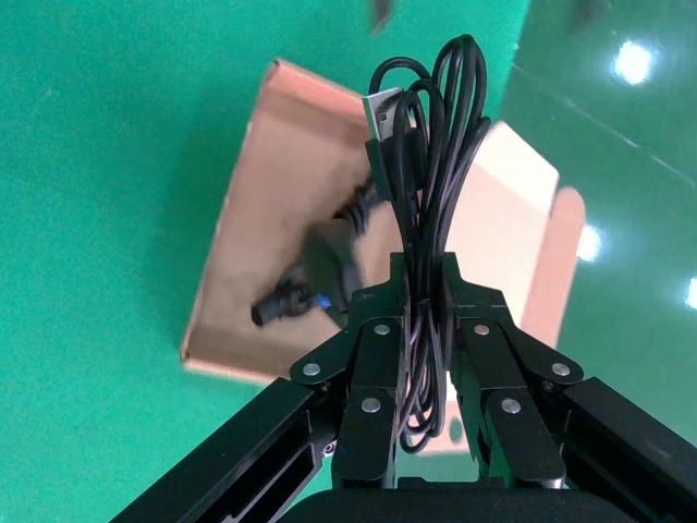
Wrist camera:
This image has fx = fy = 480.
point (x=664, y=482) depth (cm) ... 7
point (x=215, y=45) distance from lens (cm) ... 39
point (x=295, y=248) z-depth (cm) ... 42
